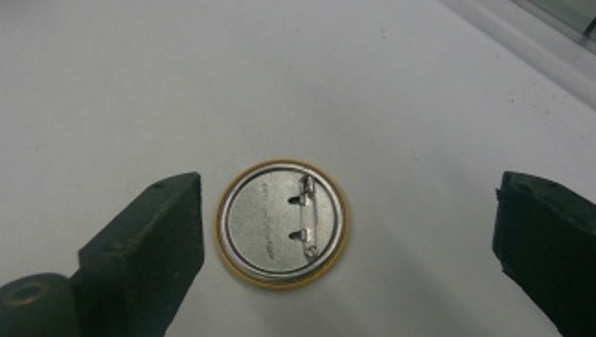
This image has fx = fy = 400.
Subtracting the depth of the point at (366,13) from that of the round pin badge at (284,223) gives -0.042 m.
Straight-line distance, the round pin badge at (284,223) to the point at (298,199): 0.010 m.
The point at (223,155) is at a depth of 0.147 m.
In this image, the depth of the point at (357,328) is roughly 0.118 m.
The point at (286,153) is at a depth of 0.146 m.
